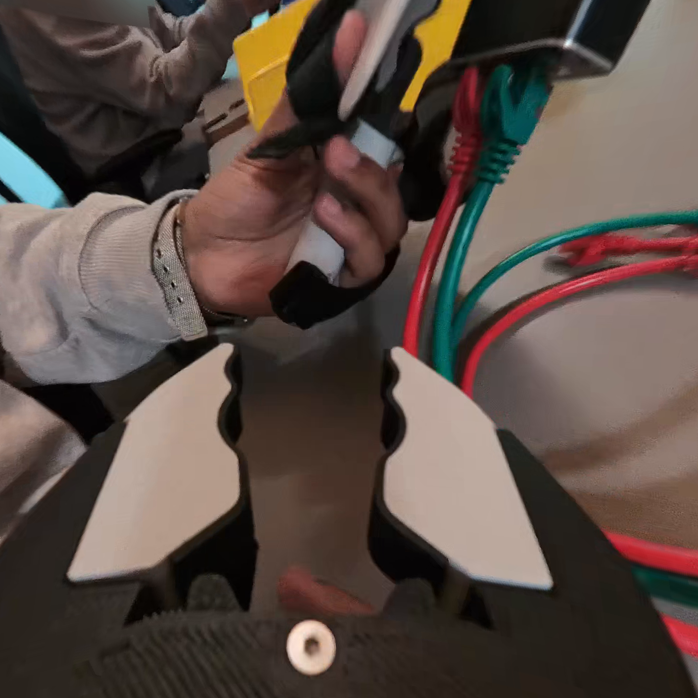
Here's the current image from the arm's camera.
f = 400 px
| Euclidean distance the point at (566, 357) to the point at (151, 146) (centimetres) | 99.3 |
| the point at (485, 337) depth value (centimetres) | 19.8 |
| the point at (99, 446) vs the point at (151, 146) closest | point at (99, 446) |
